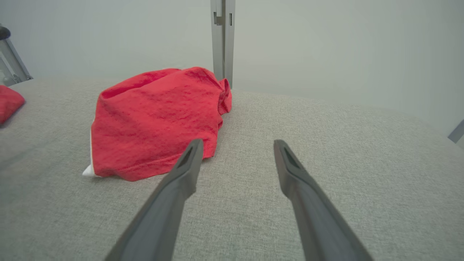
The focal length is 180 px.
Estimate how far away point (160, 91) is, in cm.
21.1
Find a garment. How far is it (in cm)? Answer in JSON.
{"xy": [156, 120], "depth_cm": 20.5}
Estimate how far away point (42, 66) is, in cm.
80.9
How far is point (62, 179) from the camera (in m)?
0.200
